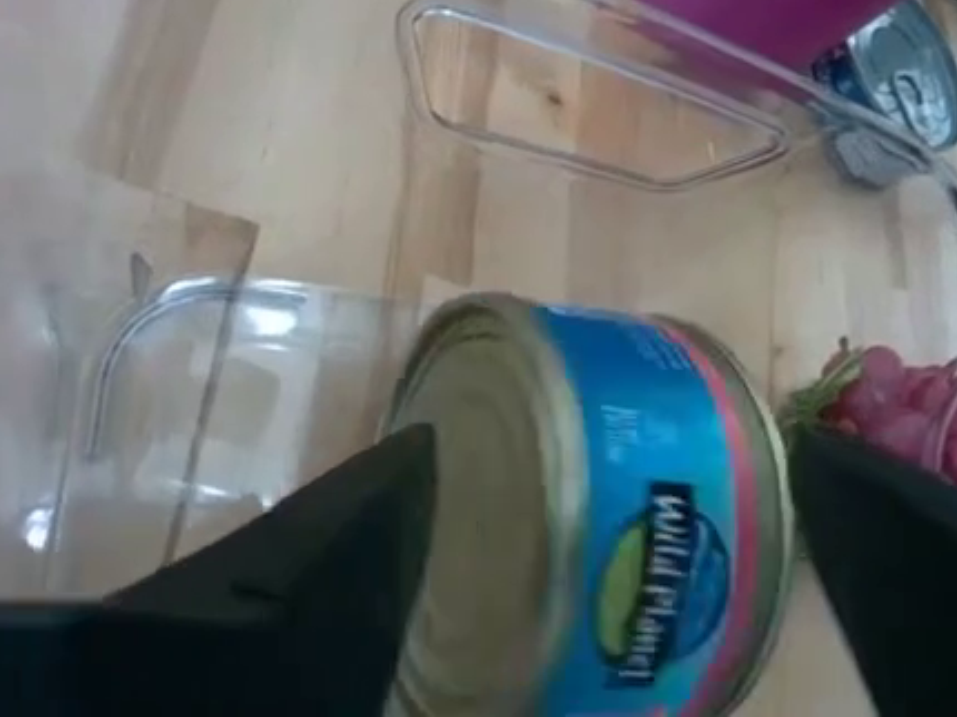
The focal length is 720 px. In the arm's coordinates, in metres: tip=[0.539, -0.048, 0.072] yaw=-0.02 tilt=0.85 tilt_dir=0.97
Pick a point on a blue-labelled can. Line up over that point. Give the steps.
Blue-labelled can: pixel (602, 515)
Where the gripper would land: (619, 448)
Error right in the image ≈ -0.007 m
Error up in the image ≈ -0.010 m
Image right, in the arm's axes = (cos(yaw), sin(yaw)) = (cos(-0.02), sin(-0.02)) = (1.000, -0.020)
Image up, in the arm's axes = (-sin(yaw), cos(yaw)) = (0.020, 1.000)
Move = error right * image right + error up * image up = -0.007 * (1.000, -0.020) + (-0.010) * (0.020, 1.000) = (-0.007, -0.010) m
Goal = tip + move = (0.539, -0.048) + (-0.007, -0.010) = (0.532, -0.058) m
Distance to move = sqrt((-0.007)^2 + (-0.010)^2) = 0.012 m
Lined up before the move (within 0.02 m)? 0.012 < 0.02, so yes
